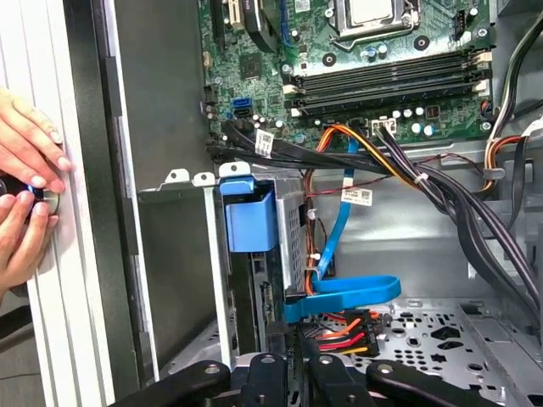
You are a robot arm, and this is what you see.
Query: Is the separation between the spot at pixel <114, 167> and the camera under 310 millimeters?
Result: Yep.
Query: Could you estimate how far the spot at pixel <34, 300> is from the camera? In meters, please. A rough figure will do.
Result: 0.44
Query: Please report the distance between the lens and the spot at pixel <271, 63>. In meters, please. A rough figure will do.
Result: 0.31
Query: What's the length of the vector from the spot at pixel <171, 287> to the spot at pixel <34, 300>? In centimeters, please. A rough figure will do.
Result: 31
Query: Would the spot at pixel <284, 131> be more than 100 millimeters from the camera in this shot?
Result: Yep.
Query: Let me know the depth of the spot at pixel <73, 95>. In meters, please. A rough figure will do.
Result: 0.18
